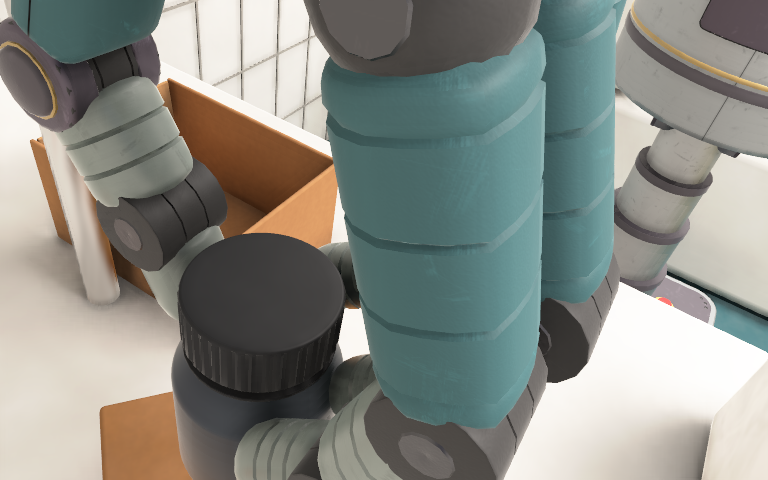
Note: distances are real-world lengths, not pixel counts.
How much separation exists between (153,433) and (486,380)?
0.852 ft

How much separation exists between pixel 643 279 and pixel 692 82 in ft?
1.447

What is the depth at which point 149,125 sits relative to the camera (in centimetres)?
18.7

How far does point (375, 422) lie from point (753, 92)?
823 mm

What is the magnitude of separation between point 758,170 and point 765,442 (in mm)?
1512

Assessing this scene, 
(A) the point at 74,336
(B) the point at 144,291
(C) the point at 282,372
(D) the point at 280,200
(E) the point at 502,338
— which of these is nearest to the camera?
(E) the point at 502,338

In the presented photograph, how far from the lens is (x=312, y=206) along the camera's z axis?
0.475m

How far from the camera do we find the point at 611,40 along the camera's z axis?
10.4cm

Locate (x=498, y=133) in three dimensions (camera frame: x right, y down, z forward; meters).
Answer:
(0.014, -0.013, 0.073)

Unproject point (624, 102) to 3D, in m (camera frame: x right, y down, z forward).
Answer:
(0.689, -0.394, 1.700)

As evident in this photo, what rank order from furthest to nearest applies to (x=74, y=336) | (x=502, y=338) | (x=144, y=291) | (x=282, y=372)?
(x=144, y=291) > (x=74, y=336) > (x=282, y=372) > (x=502, y=338)

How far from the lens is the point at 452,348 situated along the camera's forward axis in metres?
0.091

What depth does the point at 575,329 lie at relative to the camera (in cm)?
12.4

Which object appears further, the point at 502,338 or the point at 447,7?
the point at 502,338

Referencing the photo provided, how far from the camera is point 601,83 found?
0.340ft

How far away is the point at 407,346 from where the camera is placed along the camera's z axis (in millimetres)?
94

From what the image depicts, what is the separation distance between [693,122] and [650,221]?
0.267 m

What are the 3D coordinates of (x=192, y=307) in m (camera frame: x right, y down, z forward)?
(-0.056, 0.020, 0.174)

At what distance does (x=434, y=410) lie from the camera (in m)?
0.101

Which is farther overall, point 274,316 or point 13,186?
point 13,186

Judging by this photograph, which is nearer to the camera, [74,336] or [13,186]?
[74,336]

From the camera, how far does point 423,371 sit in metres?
0.096

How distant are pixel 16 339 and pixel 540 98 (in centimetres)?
46.5
